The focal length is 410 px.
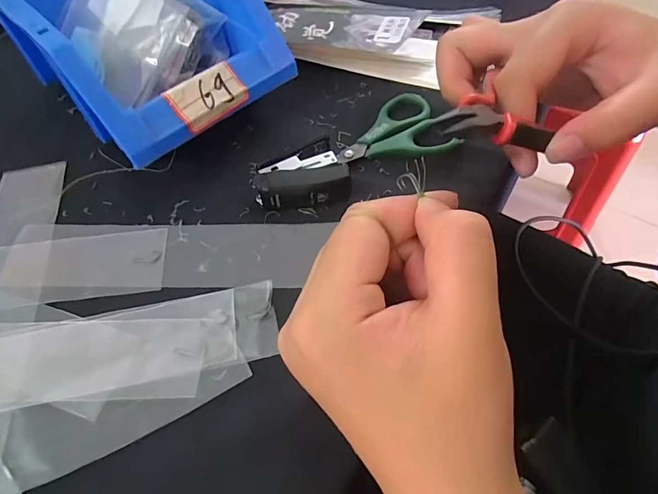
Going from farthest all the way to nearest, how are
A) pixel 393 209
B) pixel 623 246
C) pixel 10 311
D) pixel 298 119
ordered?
1. pixel 623 246
2. pixel 298 119
3. pixel 10 311
4. pixel 393 209

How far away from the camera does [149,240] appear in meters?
0.239

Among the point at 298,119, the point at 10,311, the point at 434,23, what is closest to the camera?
the point at 10,311

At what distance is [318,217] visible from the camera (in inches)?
9.50

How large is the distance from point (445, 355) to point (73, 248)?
0.212 metres

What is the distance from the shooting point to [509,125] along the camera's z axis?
0.173 metres

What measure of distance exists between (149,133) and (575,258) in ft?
1.357

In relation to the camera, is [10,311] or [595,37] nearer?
[595,37]

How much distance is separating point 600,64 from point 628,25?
19 millimetres

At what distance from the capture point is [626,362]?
0.324 metres

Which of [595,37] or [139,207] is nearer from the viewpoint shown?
[595,37]

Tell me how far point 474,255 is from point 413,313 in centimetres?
2.8

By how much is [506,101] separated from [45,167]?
0.279 m

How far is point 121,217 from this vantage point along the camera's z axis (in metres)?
0.248

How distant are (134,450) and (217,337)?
5.7 cm

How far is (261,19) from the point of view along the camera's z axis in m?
0.259

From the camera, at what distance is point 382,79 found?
0.312 meters

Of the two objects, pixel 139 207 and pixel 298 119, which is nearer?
pixel 139 207

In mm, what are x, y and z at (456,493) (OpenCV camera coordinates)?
(39, 75, 127)

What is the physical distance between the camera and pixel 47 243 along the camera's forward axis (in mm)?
237

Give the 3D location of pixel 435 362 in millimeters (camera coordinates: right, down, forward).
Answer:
(33, 36, 128)

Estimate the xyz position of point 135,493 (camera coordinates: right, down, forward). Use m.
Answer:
(-0.078, 0.100, 0.170)

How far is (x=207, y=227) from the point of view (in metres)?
0.241
